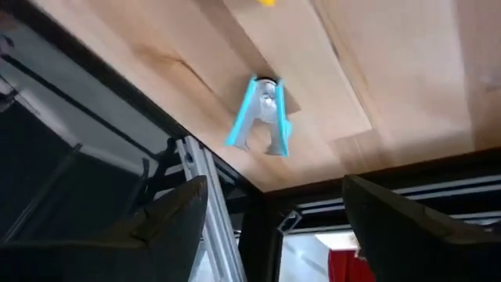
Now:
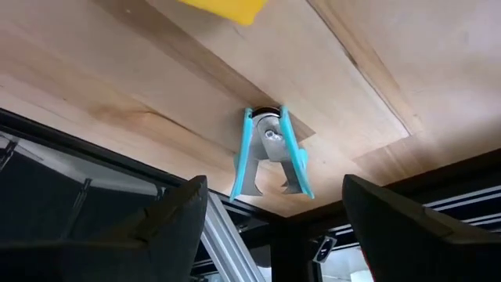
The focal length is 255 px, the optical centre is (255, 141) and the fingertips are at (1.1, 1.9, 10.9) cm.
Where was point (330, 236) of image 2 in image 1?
[297, 211]
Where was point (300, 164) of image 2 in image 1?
[284, 131]
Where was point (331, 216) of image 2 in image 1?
[302, 195]
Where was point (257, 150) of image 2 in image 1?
[253, 111]
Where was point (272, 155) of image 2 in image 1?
[264, 116]
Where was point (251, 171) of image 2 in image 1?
[245, 127]
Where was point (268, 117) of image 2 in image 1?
[268, 83]
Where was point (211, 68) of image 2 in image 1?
[235, 37]
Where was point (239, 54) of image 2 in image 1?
[257, 27]
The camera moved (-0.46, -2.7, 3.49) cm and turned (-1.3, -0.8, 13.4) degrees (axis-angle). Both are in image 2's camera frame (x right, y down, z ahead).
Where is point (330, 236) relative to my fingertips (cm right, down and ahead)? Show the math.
Same point in image 1: (297, 211)
Lens distortion: small
Without the rotation = (297, 211) rotated by (1.3, 0.8, -13.4) degrees = (315, 193)
Disparity in y = 193 - 236 = -43 px
Pixels from centre = 193 - 141 = 52 px
Depth = (focal length * move down - pixels from centre * move ahead) / disparity = (255 * (-2.7) - 52 * 3.49) / (-43) = (-688.5 - 181.48) / (-43) = -869.98 / (-43) = 20.2 cm
Right of the camera = (x - centre x) * depth / focal length = (330 - 255) * 20.2 / 255 = 5.9 cm
Down from the camera = (y - centre y) * depth / focal length = (236 - 141) * 20.2 / 255 = 7.5 cm
From the fingertips = (right, down, depth) - fingertips = (5.9, 7.5, 20.2) - (1.1, 1.9, 10.9) = (4.8, 5.6, 9.3) cm
Between the fingers? no
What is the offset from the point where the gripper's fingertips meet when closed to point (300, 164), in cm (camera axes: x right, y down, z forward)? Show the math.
Same point in image 1: (284, 131)
Lens distortion: small
Without the rotation = (284, 131) rotated by (1.3, 0.8, -13.4) degrees = (284, 118)
Disparity in y = 118 - 164 = -46 px
Pixels from centre = 118 - 141 = -23 px
Depth = (focal length * move down - pixels from centre * move ahead) / disparity = (255 * (-2.7) - (-23) * 3.49) / (-46) = (-688.5 - (-80.27)) / (-46) = -608.23 / (-46) = 13.2 cm
Right of the camera = (x - centre x) * depth / focal length = (300 - 255) * 13.2 / 255 = 2.3 cm
Down from the camera = (y - centre y) * depth / focal length = (164 - 141) * 13.2 / 255 = 1.2 cm
From the fingertips = (right, down, depth) - fingertips = (2.3, 1.2, 13.2) - (1.1, 1.9, 10.9) = (1.2, -0.7, 2.3) cm
Between the fingers? no
